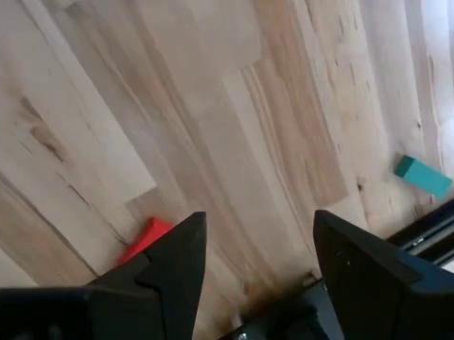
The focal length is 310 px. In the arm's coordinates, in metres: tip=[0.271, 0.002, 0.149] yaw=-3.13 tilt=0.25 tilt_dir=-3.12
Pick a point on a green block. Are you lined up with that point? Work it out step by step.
Green block: pixel (423, 177)
Going straight down, the gripper lands at: (199, 126)
Gap right in the image ≈ 0.250 m
Gap up in the image ≈ -0.070 m
Image right, in the arm's axes = (cos(yaw), sin(yaw)) = (cos(-3.13), sin(-3.13)) = (-1.000, -0.012)
Image up, in the arm's axes = (-sin(yaw), cos(yaw)) = (0.012, -1.000)
Move = gap right × image right + gap up × image up = 0.250 × (-1.000, -0.012) + (-0.070) × (0.012, -1.000) = (-0.251, 0.067) m
Target = tip + move = (0.271, 0.002) + (-0.251, 0.067) = (0.020, 0.069) m
Length of the move = √((-0.251)² + 0.067²) = 0.260 m
Lined up (within 0.02 m)? 0.260 ≥ 0.02, so no
